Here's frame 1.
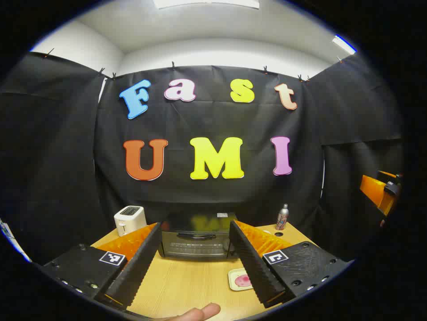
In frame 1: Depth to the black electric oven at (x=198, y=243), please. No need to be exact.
About 44 cm

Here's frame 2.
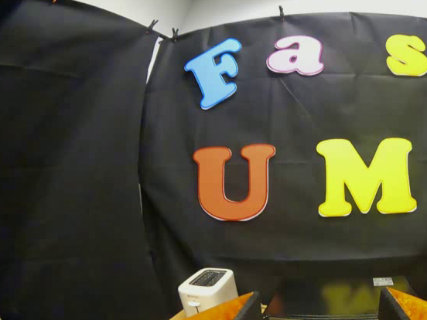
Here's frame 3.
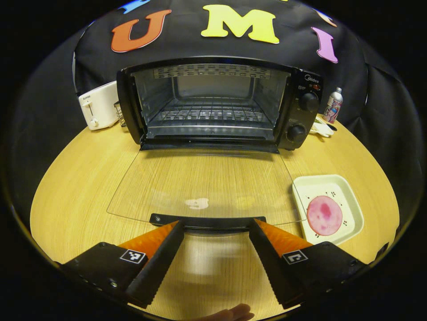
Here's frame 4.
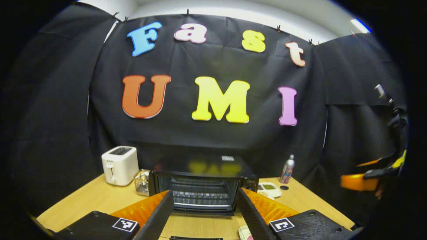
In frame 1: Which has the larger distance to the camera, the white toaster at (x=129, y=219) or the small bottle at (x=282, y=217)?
The small bottle

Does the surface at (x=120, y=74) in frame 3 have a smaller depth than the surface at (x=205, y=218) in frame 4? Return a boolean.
True

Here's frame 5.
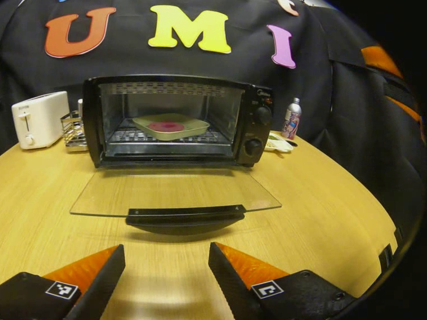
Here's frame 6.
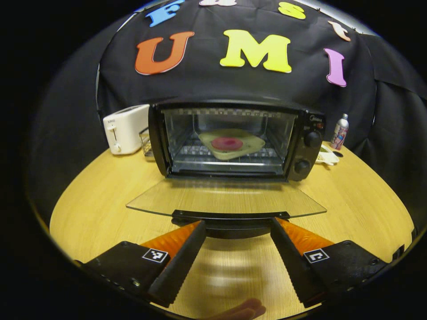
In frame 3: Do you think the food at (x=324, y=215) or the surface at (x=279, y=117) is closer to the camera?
The food at (x=324, y=215)

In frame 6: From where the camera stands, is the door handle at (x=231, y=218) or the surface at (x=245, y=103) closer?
The door handle at (x=231, y=218)

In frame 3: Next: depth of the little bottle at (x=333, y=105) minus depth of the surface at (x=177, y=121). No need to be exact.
About 7 cm

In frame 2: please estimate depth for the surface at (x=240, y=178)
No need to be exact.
About 84 cm

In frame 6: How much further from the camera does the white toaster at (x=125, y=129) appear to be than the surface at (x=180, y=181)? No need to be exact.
About 6 cm

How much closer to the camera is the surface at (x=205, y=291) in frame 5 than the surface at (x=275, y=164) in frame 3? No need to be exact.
11 cm

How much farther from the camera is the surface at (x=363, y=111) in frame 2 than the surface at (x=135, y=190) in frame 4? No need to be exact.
27 cm

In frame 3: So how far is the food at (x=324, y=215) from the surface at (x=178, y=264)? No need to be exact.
About 22 cm

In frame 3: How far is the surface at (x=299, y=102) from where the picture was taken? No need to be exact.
About 17 cm

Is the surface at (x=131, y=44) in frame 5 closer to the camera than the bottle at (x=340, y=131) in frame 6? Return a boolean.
False

